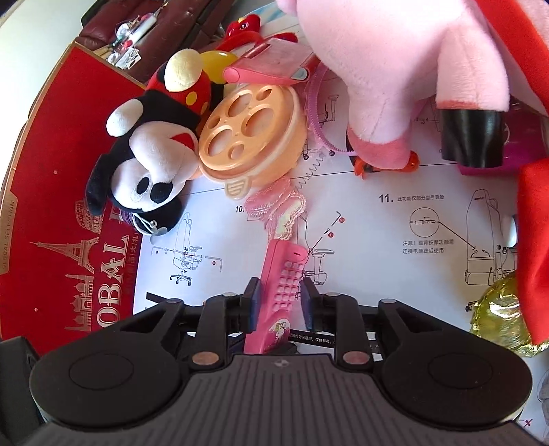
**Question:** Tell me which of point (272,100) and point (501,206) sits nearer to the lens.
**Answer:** point (501,206)

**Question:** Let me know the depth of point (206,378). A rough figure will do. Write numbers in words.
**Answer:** two inches

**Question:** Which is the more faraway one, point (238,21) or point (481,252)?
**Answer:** point (238,21)

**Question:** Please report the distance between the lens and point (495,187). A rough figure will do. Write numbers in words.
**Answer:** five inches

